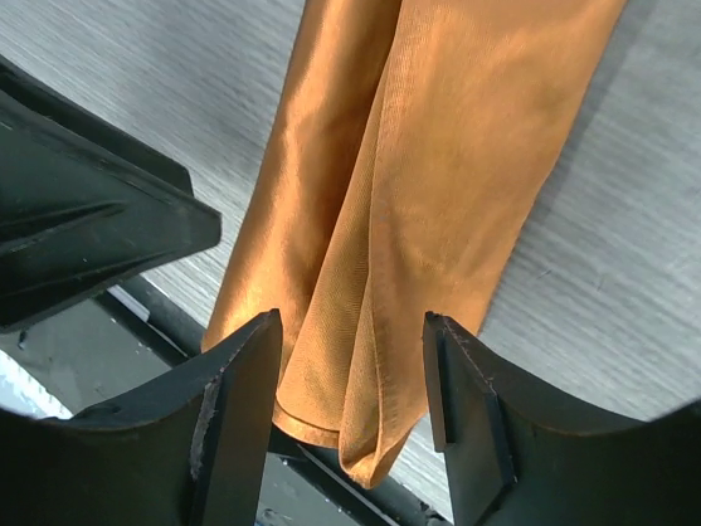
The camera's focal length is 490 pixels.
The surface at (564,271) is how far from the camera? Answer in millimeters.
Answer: Roughly 166 mm from the viewpoint.
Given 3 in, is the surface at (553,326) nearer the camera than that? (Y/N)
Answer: N
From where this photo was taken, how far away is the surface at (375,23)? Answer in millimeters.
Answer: About 151 mm from the camera.
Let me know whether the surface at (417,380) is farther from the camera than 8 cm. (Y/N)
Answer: Y
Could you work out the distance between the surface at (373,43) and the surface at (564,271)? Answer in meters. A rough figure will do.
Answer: It's about 0.10 m.
